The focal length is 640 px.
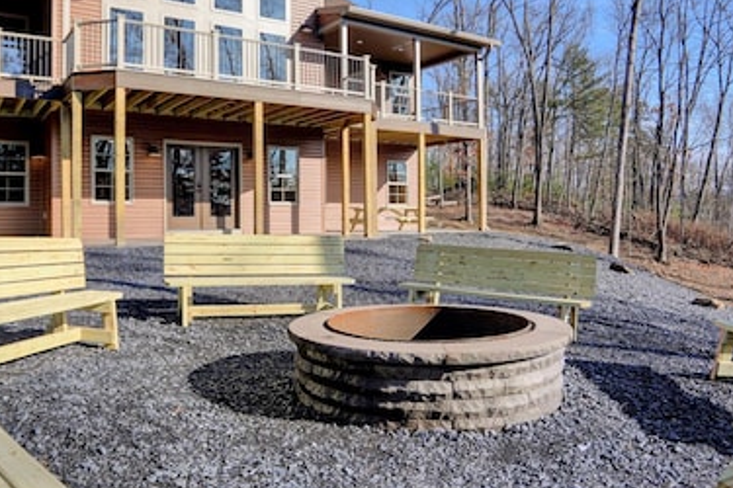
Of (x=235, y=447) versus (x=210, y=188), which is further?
(x=210, y=188)

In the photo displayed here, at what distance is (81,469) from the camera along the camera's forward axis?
128 inches

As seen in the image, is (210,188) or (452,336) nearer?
(452,336)

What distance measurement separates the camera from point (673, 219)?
32438 millimetres

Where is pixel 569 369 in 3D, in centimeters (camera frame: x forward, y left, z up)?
(537, -167, -103)

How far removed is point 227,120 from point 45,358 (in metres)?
11.8

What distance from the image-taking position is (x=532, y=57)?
29722mm

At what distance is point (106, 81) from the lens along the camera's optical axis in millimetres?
11936

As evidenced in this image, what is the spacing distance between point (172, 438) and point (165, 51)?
12593 mm

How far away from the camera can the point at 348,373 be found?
397 cm

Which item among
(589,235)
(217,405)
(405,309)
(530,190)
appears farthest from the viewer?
(530,190)

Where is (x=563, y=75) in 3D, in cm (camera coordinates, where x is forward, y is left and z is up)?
(3163, -977, 841)

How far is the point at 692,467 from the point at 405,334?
7.20 ft

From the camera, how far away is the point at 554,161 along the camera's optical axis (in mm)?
37528

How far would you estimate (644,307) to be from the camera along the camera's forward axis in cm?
895

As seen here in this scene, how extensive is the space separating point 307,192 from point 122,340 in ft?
40.3

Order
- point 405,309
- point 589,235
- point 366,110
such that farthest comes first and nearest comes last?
1. point 589,235
2. point 366,110
3. point 405,309

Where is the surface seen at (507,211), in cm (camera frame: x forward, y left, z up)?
(2979, -649, 152)

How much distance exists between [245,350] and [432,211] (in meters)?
25.0

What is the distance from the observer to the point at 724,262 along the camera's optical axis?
2281cm

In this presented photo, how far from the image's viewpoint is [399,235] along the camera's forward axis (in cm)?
1666

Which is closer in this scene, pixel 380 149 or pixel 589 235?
pixel 380 149

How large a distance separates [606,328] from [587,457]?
151 inches
